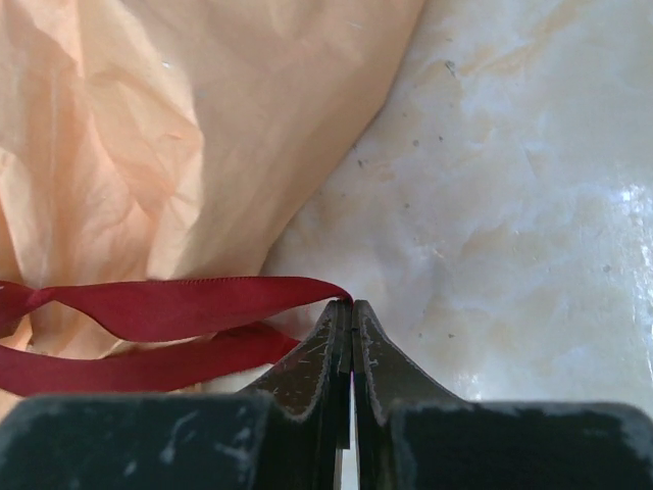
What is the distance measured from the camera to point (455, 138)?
17.2 cm

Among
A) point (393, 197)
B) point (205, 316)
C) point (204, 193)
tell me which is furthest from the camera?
point (393, 197)

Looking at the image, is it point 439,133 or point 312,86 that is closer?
point 312,86

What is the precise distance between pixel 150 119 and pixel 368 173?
87mm

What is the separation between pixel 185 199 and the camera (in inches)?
5.63

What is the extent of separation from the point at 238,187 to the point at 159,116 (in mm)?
31

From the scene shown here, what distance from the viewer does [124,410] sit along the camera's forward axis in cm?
3.4

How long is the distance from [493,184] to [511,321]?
0.178 feet

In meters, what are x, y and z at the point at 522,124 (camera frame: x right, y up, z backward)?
(0.075, 0.046, -0.162)

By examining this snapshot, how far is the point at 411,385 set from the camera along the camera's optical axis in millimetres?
78

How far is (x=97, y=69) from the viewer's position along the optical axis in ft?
0.445

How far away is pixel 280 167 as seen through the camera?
153 mm

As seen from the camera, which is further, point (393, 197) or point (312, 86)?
point (393, 197)

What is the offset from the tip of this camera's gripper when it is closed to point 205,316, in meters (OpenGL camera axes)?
(-0.052, -0.004, -0.014)

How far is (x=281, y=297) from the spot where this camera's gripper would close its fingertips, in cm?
2.9

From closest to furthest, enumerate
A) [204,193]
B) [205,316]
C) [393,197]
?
[204,193], [205,316], [393,197]

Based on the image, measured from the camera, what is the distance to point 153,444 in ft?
0.106

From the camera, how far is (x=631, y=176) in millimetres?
148

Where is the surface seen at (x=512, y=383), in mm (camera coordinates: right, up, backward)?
(74, -55, -170)

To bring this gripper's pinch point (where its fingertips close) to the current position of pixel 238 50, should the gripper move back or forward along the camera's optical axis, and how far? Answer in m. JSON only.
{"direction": "back", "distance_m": 0.020}

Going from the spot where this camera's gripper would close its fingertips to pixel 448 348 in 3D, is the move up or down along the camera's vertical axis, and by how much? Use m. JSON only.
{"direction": "down", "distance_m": 0.021}

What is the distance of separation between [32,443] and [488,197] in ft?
0.535

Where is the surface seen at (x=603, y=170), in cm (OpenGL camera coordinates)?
(10.0, 2.7, -15.1)

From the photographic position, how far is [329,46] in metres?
0.142

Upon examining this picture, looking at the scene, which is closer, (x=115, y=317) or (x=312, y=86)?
(x=312, y=86)

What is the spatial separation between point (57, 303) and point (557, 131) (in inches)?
8.19

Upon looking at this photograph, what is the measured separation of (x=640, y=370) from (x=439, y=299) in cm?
7.7
